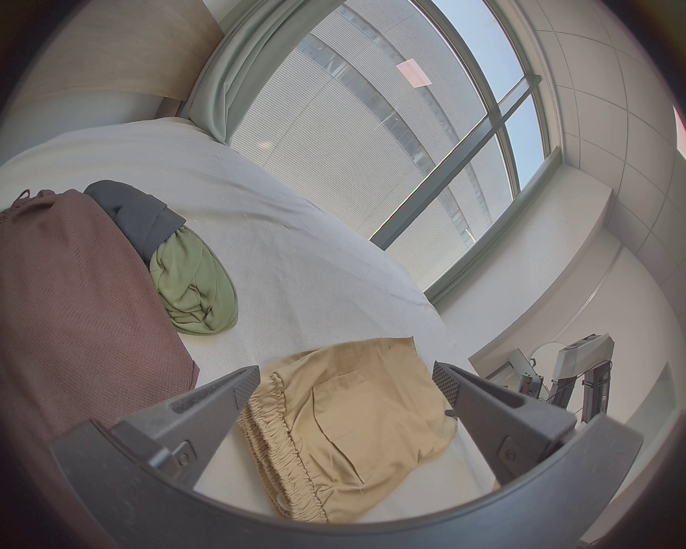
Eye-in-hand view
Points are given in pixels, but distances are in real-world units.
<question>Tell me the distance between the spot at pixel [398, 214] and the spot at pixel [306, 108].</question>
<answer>Approx. 100.8 cm</answer>
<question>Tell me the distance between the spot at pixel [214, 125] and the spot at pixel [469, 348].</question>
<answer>Approx. 262.2 cm</answer>
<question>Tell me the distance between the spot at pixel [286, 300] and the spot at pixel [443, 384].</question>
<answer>Approx. 27.3 cm</answer>
